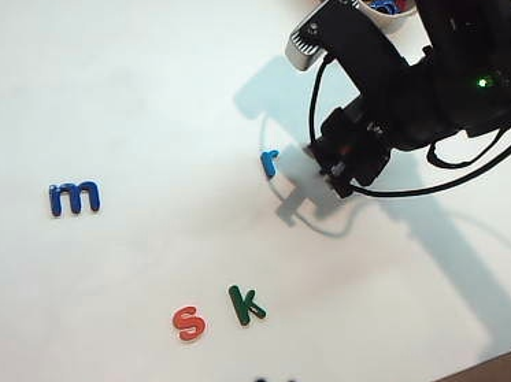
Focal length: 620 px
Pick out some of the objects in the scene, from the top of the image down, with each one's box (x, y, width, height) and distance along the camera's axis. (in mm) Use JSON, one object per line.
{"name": "blue letter m", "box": [49, 181, 51, 35], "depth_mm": 476}
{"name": "red letter s", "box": [173, 307, 32, 35], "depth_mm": 462}

